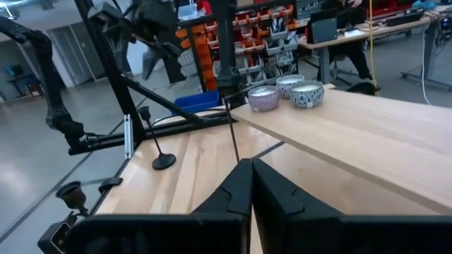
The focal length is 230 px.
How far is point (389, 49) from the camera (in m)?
4.665
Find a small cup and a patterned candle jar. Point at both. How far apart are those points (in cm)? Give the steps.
Small cup: at (306, 92), depth: about 40.9 cm
Patterned candle jar: at (263, 94), depth: about 46.1 cm
Gap across the image: about 7.1 cm
Depth gap = 46.1 - 40.9 = 5.2 cm
Distance = sqrt(gap across the image^2 + depth gap^2) = sqrt(7.1^2 + 5.2^2) = 8.8 cm
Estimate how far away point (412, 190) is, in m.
0.215
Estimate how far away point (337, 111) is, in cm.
39.2
